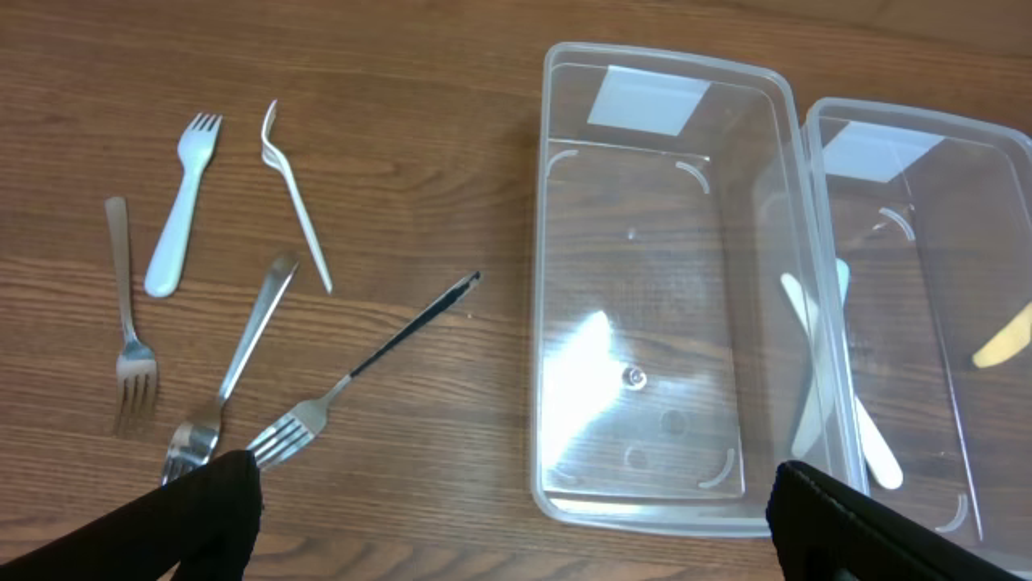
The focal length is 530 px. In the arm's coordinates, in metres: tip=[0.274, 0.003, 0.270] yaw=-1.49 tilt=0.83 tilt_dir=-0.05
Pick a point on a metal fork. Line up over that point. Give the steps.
Metal fork: pixel (299, 426)
Spot straight below the gripper: (457, 485)
Gap right in the image ≈ -0.108 m
Gap up in the image ≈ 0.035 m
Image right, in the arm's axes = (cos(yaw), sin(yaw)) = (cos(-1.49), sin(-1.49)) = (0.081, -0.997)
Image up, in the arm's axes = (-sin(yaw), cos(yaw)) = (0.997, 0.081)
Move = gap right × image right + gap up × image up = -0.108 × (0.081, -0.997) + 0.035 × (0.997, 0.081) = (0.026, 0.111) m
New position = tip + move = (0.274, 0.003) + (0.026, 0.111) = (0.300, 0.114) m
Distance to move = √(0.026² + 0.111²) = 0.114 m
Lined up already (within 0.02 m)? 0.114 ≥ 0.02, so no
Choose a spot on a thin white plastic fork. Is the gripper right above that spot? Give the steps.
Thin white plastic fork: pixel (274, 158)
Spot straight below the gripper: (457, 485)
Gap right in the image ≈ -0.158 m
Gap up in the image ≈ 0.242 m
Image right, in the arm's axes = (cos(yaw), sin(yaw)) = (cos(-1.49), sin(-1.49)) = (0.081, -0.997)
Image up, in the arm's axes = (-sin(yaw), cos(yaw)) = (0.997, 0.081)
Move = gap right × image right + gap up × image up = -0.158 × (0.081, -0.997) + 0.242 × (0.997, 0.081) = (0.228, 0.177) m
New position = tip + move = (0.274, 0.003) + (0.228, 0.177) = (0.502, 0.180) m
Distance to move = √(0.228² + 0.177²) = 0.289 m
Lined up (within 0.02 m)? 0.289 ≥ 0.02, so no
